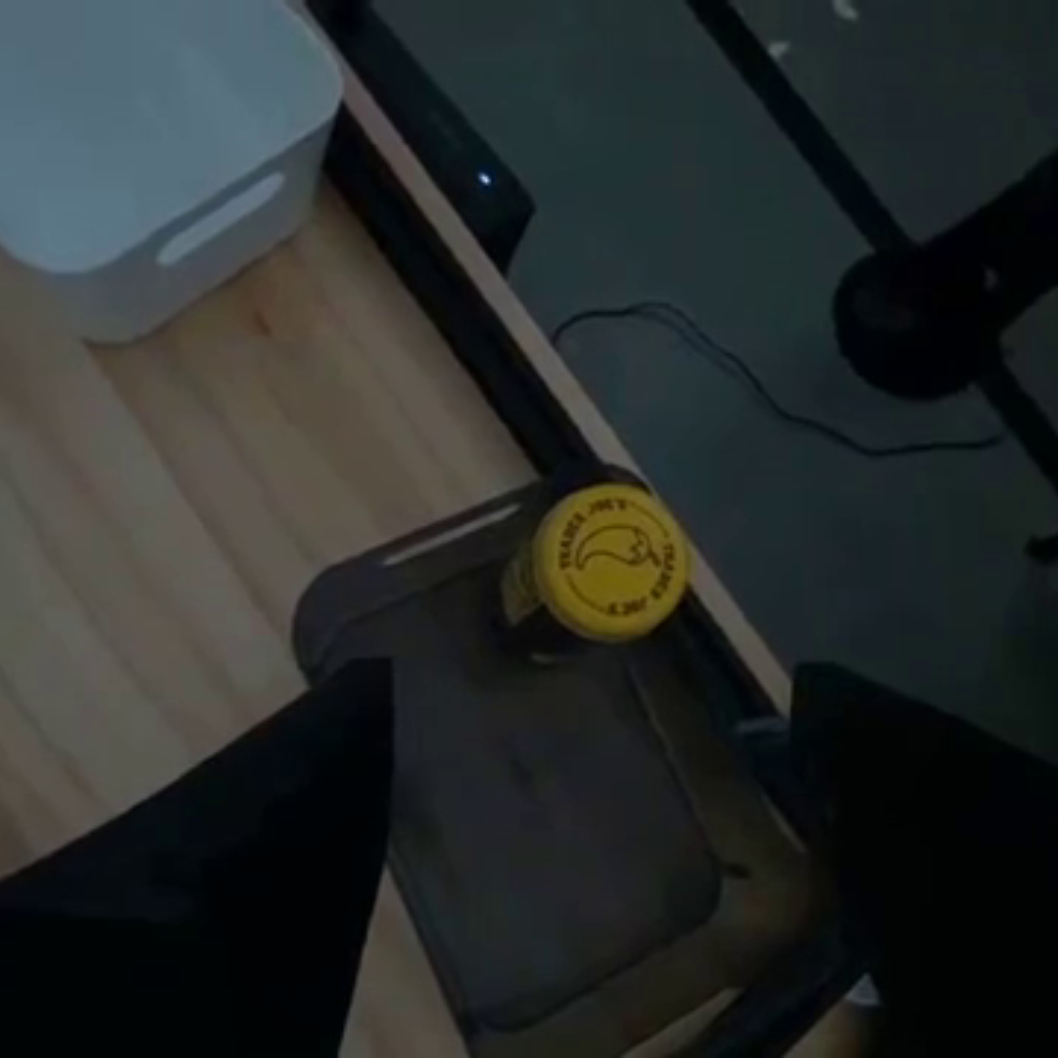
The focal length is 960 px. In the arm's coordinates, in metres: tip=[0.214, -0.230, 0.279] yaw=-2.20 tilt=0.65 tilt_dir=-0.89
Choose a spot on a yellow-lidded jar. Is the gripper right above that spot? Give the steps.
Yellow-lidded jar: pixel (598, 577)
Going straight down, the gripper lands at: (400, 762)
Offset right in the picture ≈ 0.051 m
Offset up in the picture ≈ 0.054 m
Picture right, in the arm's axes = (cos(yaw), sin(yaw)) = (cos(-2.20), sin(-2.20)) = (-0.589, -0.808)
Picture up, in the arm's axes = (-sin(yaw), cos(yaw)) = (0.808, -0.589)
Move = offset right × picture right + offset up × picture up = 0.051 × (-0.589, -0.808) + 0.054 × (0.808, -0.589) = (0.014, -0.073) m
Target = tip + move = (0.214, -0.230) + (0.014, -0.073) = (0.228, -0.303) m
Length of the move = √(0.014² + (-0.073)²) = 0.074 m
Lined up (within 0.02 m)? 0.074 ≥ 0.02, so no
